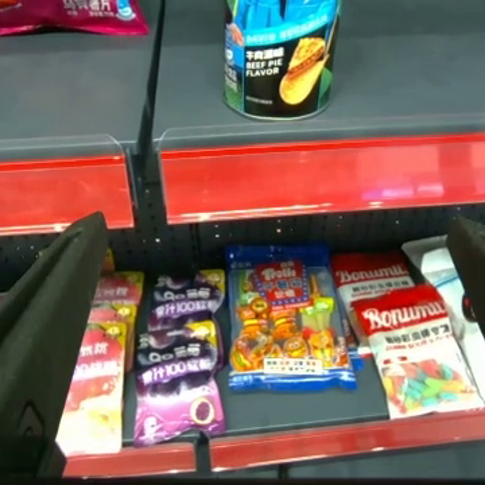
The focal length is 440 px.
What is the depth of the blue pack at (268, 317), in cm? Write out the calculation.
Real span ≈ 15.3 cm
Edge pixels: (230, 319), (339, 316)
Apparent span = √((339 - 230)² + (319 - 316)²) = 109 px
Depth = focal length × real span / apparent span = 440 × 15.3 / 109 = 61.8 cm
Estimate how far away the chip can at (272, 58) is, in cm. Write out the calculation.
Real span ≈ 5.8 cm
Edge pixels: (226, 58), (332, 60)
Apparent span = √((332 - 226)² + (60 - 58)²) = 106 px
Depth = focal length × real span / apparent span = 440 × 5.8 / 106 = 24.1 cm
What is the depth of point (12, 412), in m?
0.07
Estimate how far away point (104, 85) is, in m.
0.29
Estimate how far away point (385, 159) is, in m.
0.24
